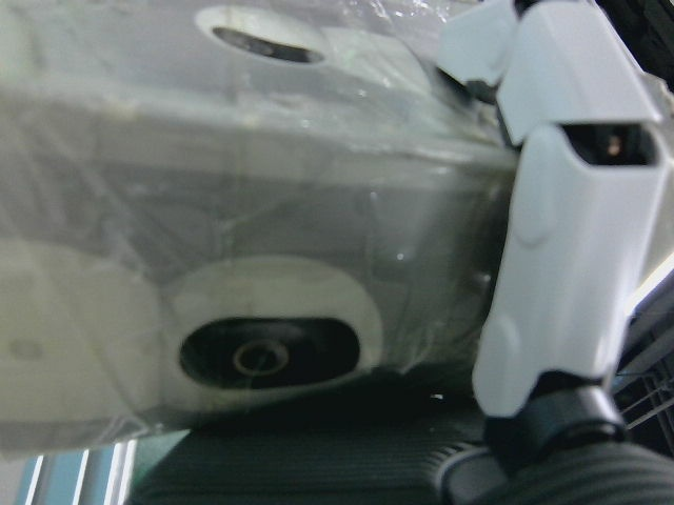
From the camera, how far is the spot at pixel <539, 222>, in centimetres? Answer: 7.8
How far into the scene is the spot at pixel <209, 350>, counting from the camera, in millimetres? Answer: 103
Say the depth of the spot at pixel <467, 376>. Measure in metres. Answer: 0.113
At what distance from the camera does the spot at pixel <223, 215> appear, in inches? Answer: 3.6
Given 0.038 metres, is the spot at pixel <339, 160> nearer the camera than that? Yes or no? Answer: no
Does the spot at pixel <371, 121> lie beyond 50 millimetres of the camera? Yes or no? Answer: yes
